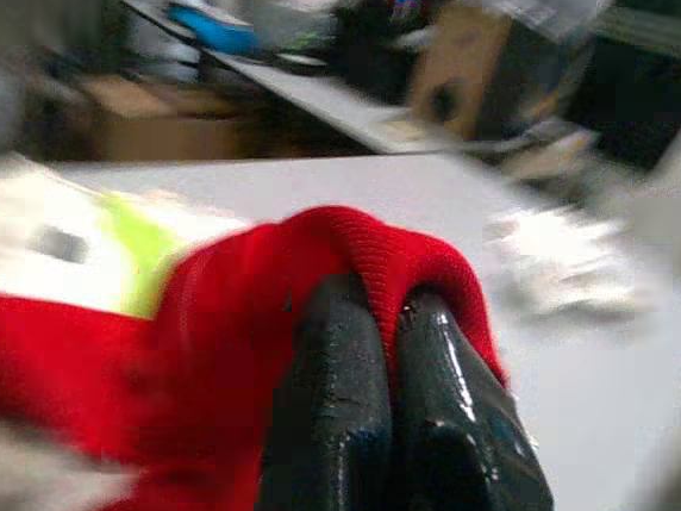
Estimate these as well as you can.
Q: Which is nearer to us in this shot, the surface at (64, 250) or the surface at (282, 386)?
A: The surface at (282, 386) is closer to the camera.
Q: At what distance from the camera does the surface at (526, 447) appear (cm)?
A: Maybe 6.2 centimeters.
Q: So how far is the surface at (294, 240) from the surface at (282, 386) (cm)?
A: It comes to 4.2 centimeters.
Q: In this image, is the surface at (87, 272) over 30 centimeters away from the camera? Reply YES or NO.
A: YES
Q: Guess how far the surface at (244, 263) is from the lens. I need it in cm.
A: 11.6 centimeters from the camera.
